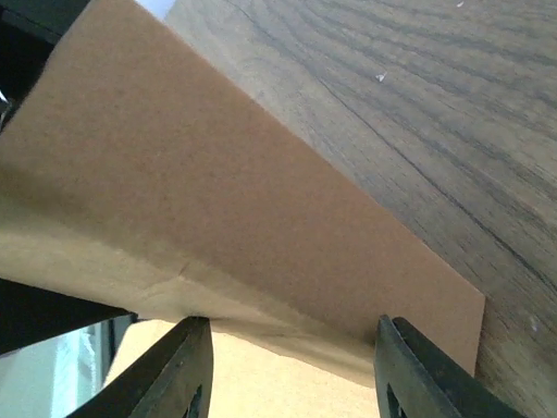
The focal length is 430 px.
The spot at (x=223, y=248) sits 7cm from the camera.
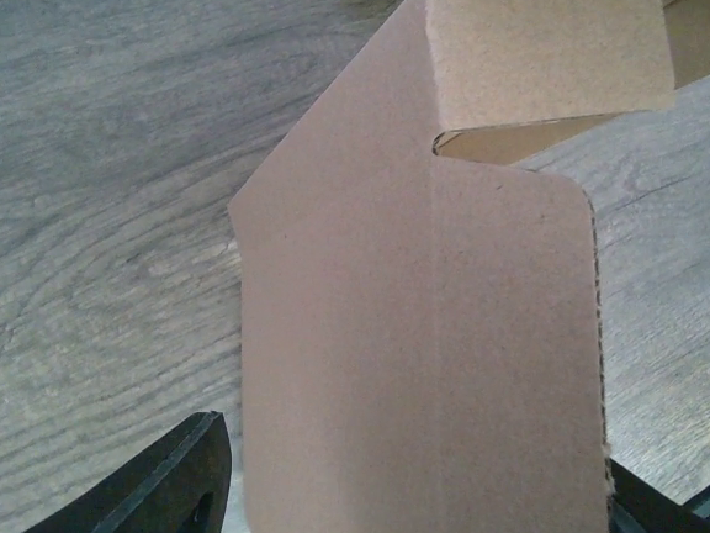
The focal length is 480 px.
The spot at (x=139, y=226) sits 28cm from the camera.
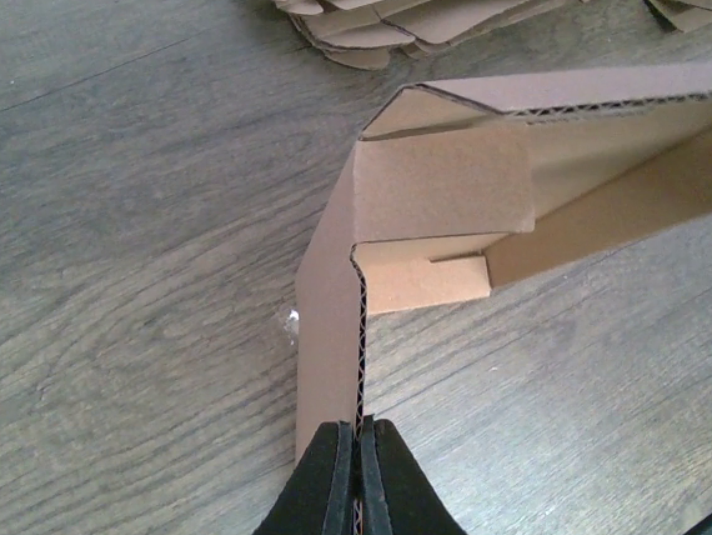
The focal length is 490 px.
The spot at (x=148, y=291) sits 32cm from the camera.
